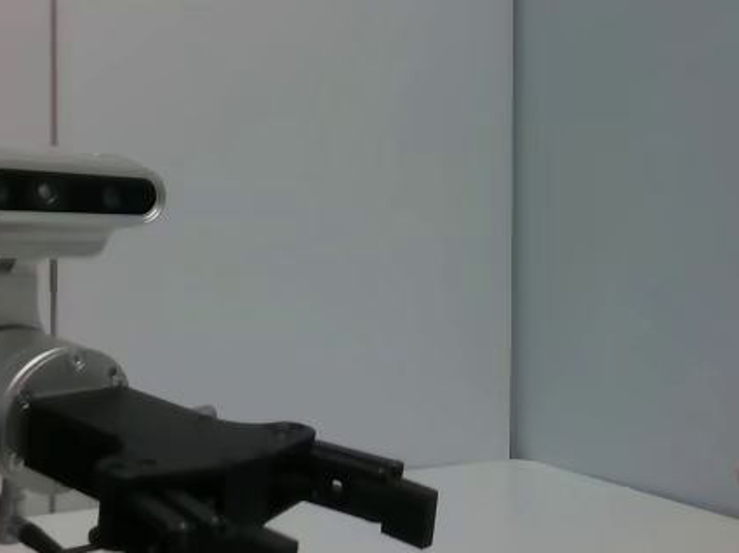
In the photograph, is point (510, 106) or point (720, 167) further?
point (510, 106)

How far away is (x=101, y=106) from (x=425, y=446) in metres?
0.40

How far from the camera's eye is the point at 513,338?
98.1 centimetres

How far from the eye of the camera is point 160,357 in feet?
2.73

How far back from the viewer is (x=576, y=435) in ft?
2.99

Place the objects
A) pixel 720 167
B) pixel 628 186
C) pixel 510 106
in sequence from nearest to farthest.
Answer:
pixel 720 167 < pixel 628 186 < pixel 510 106

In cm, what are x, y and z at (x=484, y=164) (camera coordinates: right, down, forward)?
(10.6, -10.3, 96.2)

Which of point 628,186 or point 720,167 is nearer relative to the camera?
point 720,167

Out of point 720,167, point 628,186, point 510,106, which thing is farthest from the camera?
point 510,106

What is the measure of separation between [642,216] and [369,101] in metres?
0.25

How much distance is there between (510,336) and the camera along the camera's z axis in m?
0.98

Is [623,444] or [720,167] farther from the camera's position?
[623,444]

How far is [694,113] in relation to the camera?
79.2cm

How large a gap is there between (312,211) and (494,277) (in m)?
0.19

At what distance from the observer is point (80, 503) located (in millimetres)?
805

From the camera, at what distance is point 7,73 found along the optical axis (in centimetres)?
77.6

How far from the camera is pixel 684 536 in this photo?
0.71 meters

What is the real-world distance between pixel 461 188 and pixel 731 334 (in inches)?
11.31

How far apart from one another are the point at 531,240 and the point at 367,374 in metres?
0.20

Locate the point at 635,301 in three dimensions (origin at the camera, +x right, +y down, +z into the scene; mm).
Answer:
(216, 21, 848)

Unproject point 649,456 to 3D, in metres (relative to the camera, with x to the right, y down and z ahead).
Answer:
(0.223, 0.144, 0.839)

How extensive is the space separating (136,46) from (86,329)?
0.721 feet

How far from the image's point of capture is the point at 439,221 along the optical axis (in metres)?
0.94
